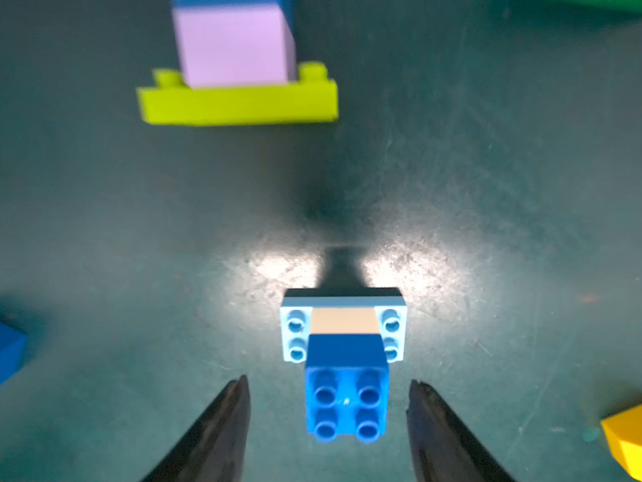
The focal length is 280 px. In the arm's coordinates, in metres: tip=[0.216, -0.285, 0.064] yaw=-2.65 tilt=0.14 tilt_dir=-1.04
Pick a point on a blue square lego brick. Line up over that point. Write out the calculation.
Blue square lego brick: at (346, 358)
Spot straight below the gripper: (329, 391)
Gap right in the image ~ 0.006 m
Gap up in the image ~ 0.007 m
Image right, in the arm's axes = (cos(yaw), sin(yaw)) = (cos(-2.65), sin(-2.65)) = (-0.882, -0.472)
Image up, in the arm's axes = (-sin(yaw), cos(yaw)) = (0.472, -0.882)
Move = gap right * image right + gap up * image up = 0.006 * (-0.882, -0.472) + 0.007 * (0.472, -0.882) = (-0.002, -0.009) m
New position = tip + move = (0.216, -0.285) + (-0.002, -0.009) = (0.214, -0.294) m
Distance to move = sqrt((-0.002)**2 + (-0.009)**2) = 0.009 m
Already lined up (within 0.02 m)? 0.009 < 0.02, so yes
